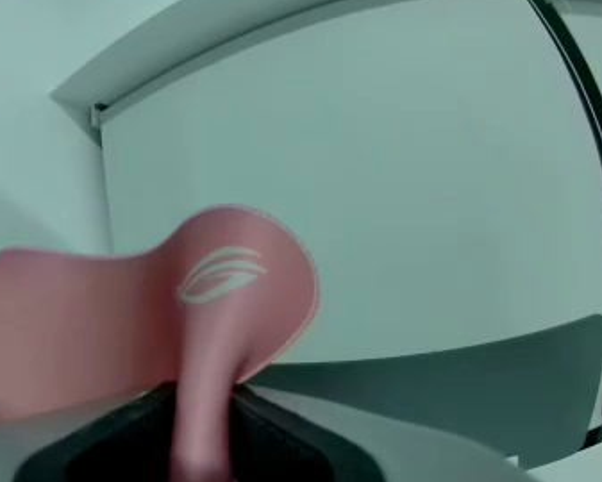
* **the point at <106, 168> distance to camera:** 25.4 in.
* **true distance the point at <447, 343> to the point at <106, 168>:** 37.9 in.
* **straight-line distance the point at <100, 136> to the point at <409, 59>:** 35.9 in.
* **range to the point at <447, 343>:** 20.2 in.
* **dist the point at <31, 61> to the point at <409, 209>:** 41.9 in.
